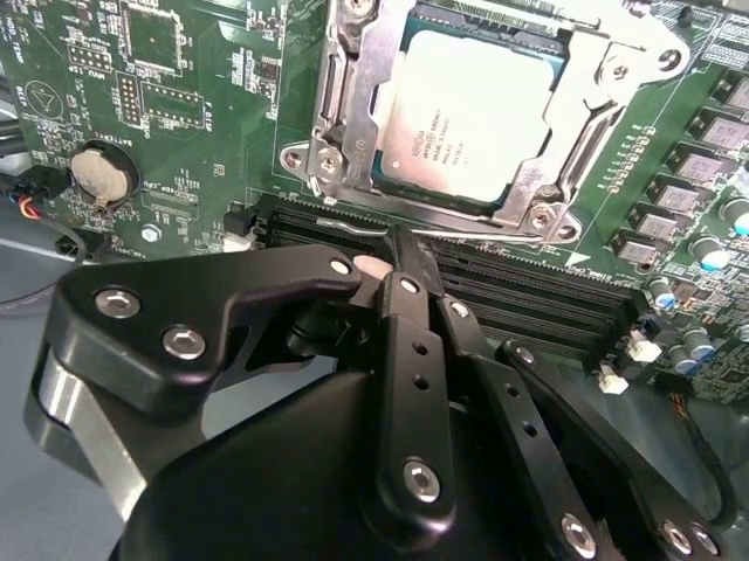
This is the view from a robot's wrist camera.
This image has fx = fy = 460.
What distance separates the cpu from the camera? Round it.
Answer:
13 cm
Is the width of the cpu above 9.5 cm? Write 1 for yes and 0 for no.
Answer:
0
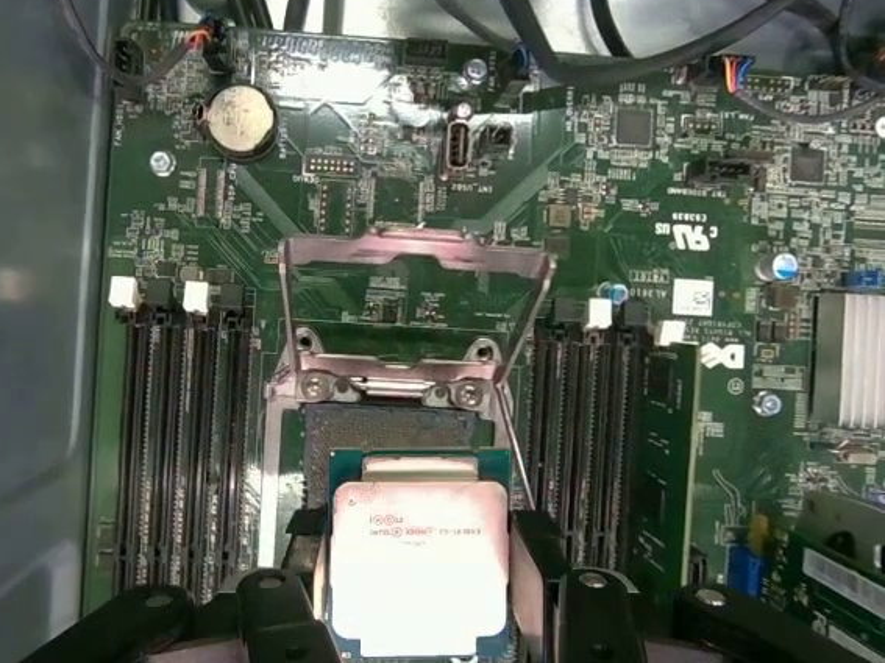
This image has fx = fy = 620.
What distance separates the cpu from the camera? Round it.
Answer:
14 cm
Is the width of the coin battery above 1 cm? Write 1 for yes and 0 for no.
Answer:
1
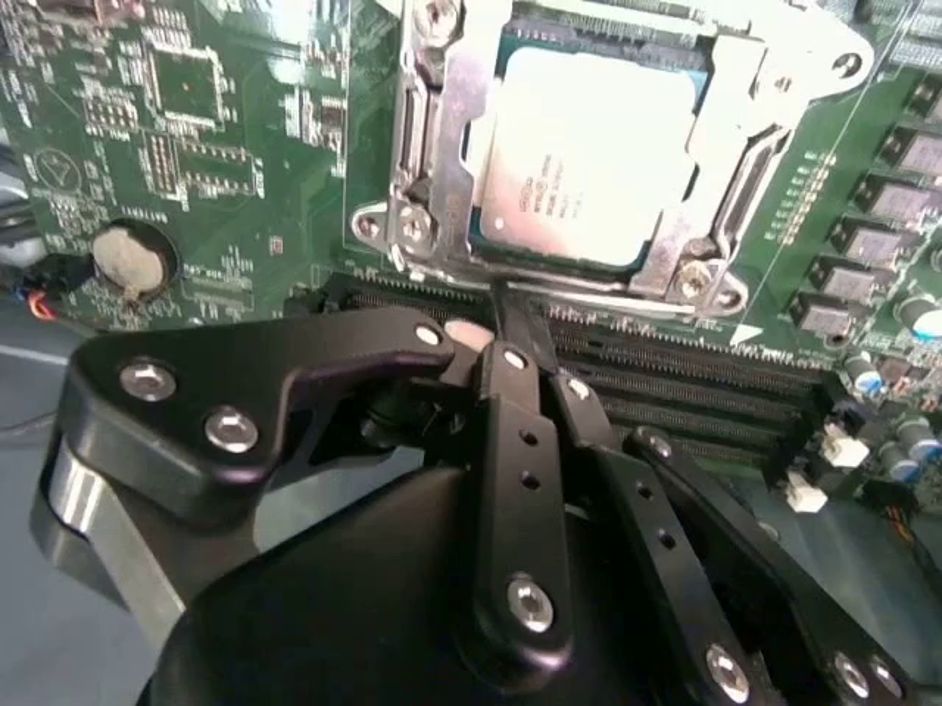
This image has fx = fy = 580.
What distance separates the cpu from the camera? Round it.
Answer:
13 cm
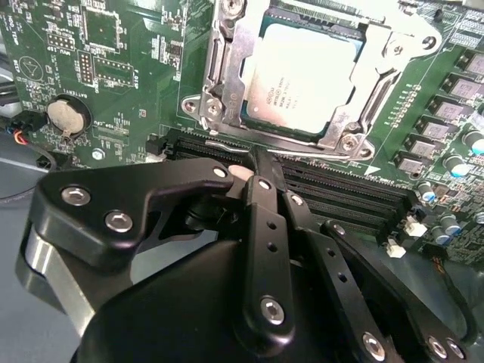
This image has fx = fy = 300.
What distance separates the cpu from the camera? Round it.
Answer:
13 cm
